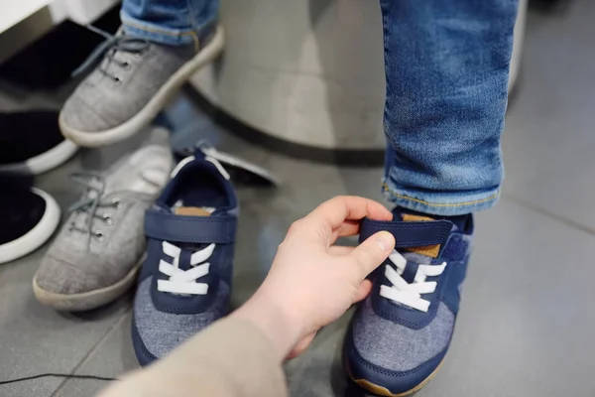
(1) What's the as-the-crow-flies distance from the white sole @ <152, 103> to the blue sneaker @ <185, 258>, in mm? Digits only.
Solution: 160
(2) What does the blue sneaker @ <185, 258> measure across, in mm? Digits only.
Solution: 70
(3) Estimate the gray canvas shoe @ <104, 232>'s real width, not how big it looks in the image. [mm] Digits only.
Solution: 71
